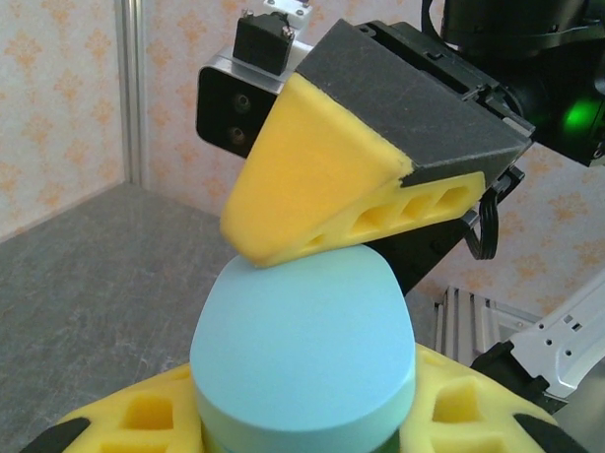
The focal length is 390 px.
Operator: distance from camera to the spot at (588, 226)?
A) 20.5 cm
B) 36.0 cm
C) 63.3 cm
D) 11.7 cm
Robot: C
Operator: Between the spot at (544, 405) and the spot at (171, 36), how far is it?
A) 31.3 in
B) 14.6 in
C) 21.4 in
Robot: A
